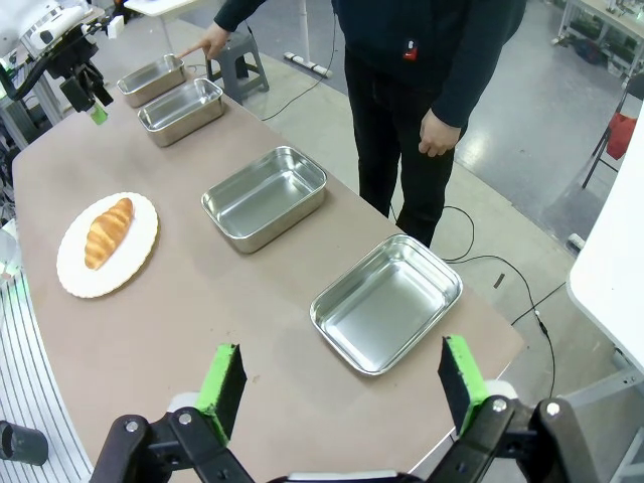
How far does the plate @ (x=84, y=280) sit from the bread @ (x=107, y=232)? (Unit: mm) Roughly is fine. Spell it out. Answer: ninety-four millimetres
What's the camera's distance to the bread @ (x=107, y=232)? (Unit: mm) Roughly is fine. Spell it out. Answer: five hundred fifty-two millimetres
the depth at point (x=173, y=313)? (Unit: mm) Roughly is fine. Spell it out. Answer: five hundred twelve millimetres
What is the depth value of the plate @ (x=84, y=280)? (Unit: mm) Roughly is fine. Spell it out. Answer: five hundred thirty-nine millimetres
